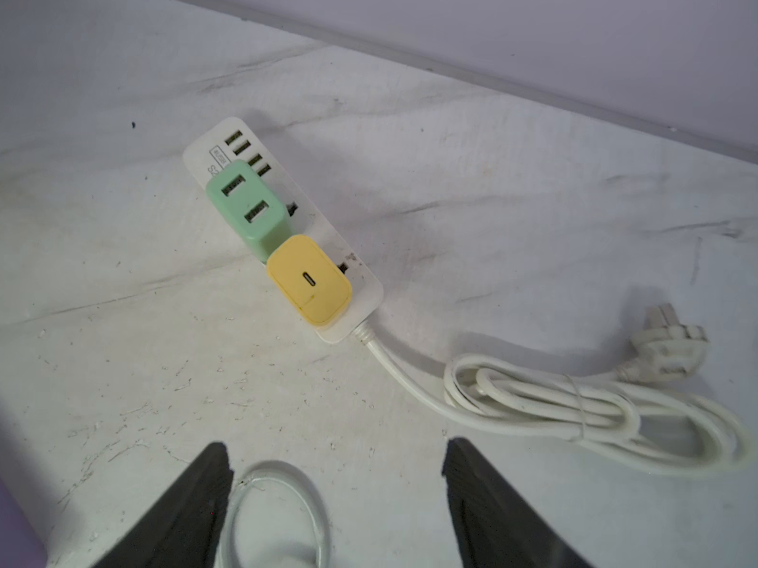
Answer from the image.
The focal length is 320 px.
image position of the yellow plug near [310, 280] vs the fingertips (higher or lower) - higher
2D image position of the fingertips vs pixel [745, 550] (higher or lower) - higher
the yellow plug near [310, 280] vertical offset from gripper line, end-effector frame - 1.5 centimetres up
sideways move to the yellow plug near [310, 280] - 1.4 centimetres to the left
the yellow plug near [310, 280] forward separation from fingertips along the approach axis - 8.0 centimetres
